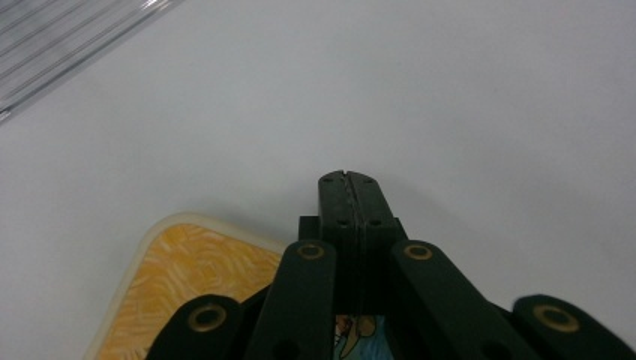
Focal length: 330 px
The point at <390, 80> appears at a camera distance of 5.1 inches.
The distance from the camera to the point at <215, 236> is 4.4 inches.
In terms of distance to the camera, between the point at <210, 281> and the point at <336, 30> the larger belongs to the point at <336, 30>.
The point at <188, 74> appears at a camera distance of 5.2 inches.
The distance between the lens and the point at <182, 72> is 5.2 inches.
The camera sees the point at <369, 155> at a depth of 4.8 inches.
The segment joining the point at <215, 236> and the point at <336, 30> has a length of 3.8 inches.
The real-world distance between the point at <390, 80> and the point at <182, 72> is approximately 3.3 inches.
